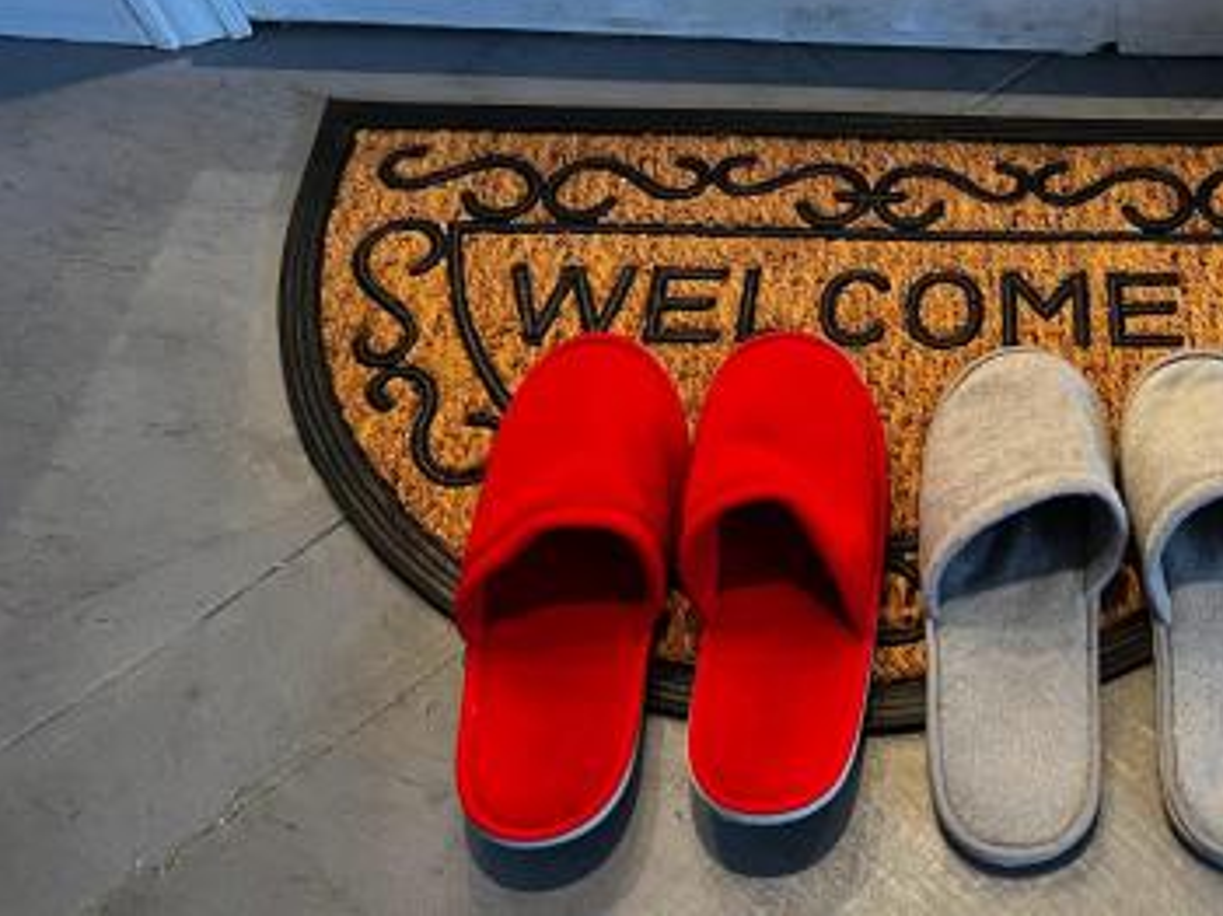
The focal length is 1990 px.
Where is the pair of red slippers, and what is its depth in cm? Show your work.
Location: (613, 575)
Endpoints: (525, 847), (805, 337)
Apparent size = √((805 − 525)² + (847 − 337)²) = 582 px
Actual size ≈ 31.6 cm
Distance = focal length × actual size / apparent size = 1990 × 31.6 / 582 = 108.0 cm
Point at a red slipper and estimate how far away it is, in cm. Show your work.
Location: (567, 592)
Endpoints: (525, 847), (609, 337)
Apparent size = √((609 − 525)² + (847 − 337)²) = 517 px
Actual size ≈ 28.1 cm
Distance = focal length × actual size / apparent size = 1990 × 28.1 / 517 = 108.2 cm
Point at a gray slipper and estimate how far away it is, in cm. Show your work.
Location: (1018, 606)
Endpoints: (1011, 865), (1022, 351)
Apparent size = √((1022 − 1011)² + (865 − 351)²) = 514 px
Actual size ≈ 28.0 cm
Distance = focal length × actual size / apparent size = 1990 × 28.0 / 514 = 108.4 cm
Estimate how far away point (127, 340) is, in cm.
126.9
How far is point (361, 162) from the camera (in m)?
1.34
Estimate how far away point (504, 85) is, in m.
1.39
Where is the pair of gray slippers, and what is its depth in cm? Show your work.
Location: (1053, 582)
Endpoints: (1060, 358), (1200, 854)
Apparent size = √((1200 − 1060)² + (854 − 358)²) = 515 px
Actual size ≈ 28.0 cm
Distance = focal length × actual size / apparent size = 1990 × 28.0 / 515 = 108.2 cm
